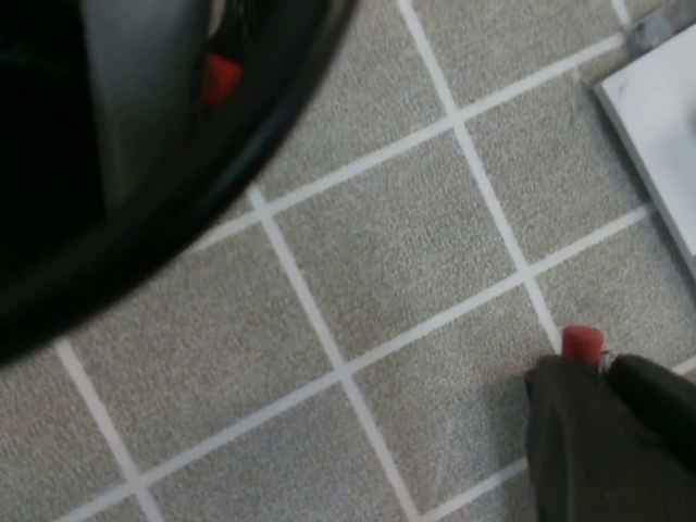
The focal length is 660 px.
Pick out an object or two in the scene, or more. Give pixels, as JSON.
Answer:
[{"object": "black pen holder", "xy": [197, 185]}]

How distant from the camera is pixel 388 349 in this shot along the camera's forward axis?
143 millimetres

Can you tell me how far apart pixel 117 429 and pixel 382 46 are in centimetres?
9.7

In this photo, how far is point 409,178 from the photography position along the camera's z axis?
14.4cm

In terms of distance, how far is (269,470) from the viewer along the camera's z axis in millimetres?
139

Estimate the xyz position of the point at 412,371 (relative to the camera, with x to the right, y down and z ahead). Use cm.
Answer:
(1.6, 2.2, 14.4)

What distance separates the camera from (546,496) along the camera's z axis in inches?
2.83

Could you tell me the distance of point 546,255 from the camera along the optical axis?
0.150 metres

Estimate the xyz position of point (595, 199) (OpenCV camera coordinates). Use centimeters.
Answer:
(5.8, -1.6, 15.1)

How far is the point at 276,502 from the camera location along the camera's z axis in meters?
0.140

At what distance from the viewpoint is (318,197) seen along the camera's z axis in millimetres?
141

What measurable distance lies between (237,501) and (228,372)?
0.027 m

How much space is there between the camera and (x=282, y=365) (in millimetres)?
139

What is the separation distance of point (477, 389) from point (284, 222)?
2.23 inches
